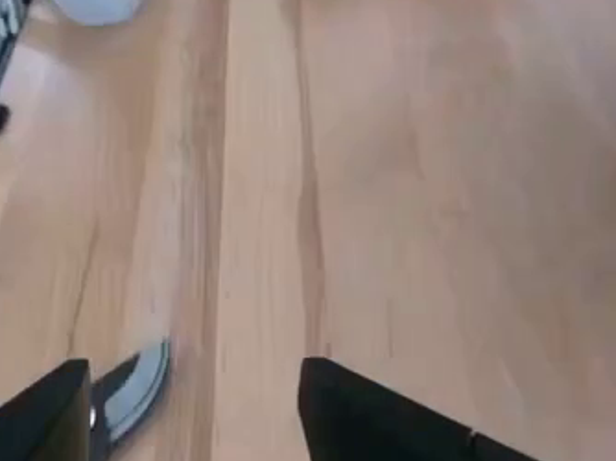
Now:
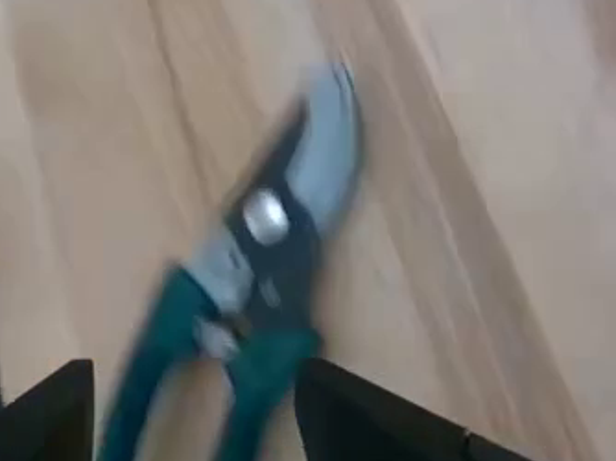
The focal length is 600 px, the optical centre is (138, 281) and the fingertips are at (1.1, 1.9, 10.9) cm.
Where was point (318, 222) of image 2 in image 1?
[111, 437]
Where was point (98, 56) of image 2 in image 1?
[42, 269]
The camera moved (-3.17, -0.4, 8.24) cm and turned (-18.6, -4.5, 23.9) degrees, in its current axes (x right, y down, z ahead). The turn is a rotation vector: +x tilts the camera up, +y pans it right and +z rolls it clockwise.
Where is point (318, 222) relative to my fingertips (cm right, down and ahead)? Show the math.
Same point in image 1: (111, 437)
Lens distortion: small
Corrected for the turn = (111, 437) rotated by (18.6, 4.5, -23.9) degrees = (181, 232)
Shift in x = 181 - 318 = -137 px
Pixels from centre = 181 - 138 = 43 px
Depth = (focal length * move right - pixels from centre * move ahead) / shift = (600 * (-3.17) - 43 * 8.24) / (-137) = (-1902 - 354.32) / (-137) = -2256.32 / (-137) = 16.5 cm
Right of the camera = (x - centre x) * depth / focal length = (318 - 138) * 16.5 / 600 = 5.0 cm
Down from the camera = (y - centre y) * depth / focal length = (222 - 281) * 16.5 / 600 = -1.6 cm
Offset = (right, down, depth) - fingertips = (5.0, -1.6, 16.5) - (1.1, 1.9, 10.9) = (3.9, -3.5, 5.6) cm
Between the fingers? no
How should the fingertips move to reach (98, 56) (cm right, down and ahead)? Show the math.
Same point in image 1: (42, 269)
Lens distortion: small
Corrected for the turn = (42, 269) rotated by (18.6, 4.5, -23.9) degrees = (47, 106)
Shift in x = 47 - 98 = -51 px
Pixels from centre = 47 - 138 = -91 px
Depth = (focal length * move right - pixels from centre * move ahead) / shift = (600 * (-3.17) - (-91) * 8.24) / (-51) = (-1902 - (-749.84)) / (-51) = -1152.16 / (-51) = 22.6 cm
Right of the camera = (x - centre x) * depth / focal length = (98 - 138) * 22.6 / 600 = -1.5 cm
Down from the camera = (y - centre y) * depth / focal length = (56 - 281) * 22.6 / 600 = -8.5 cm
Offset = (right, down, depth) - fingertips = (-1.5, -8.5, 22.6) - (1.1, 1.9, 10.9) = (-2.6, -10.4, 11.7) cm
Between the fingers? no
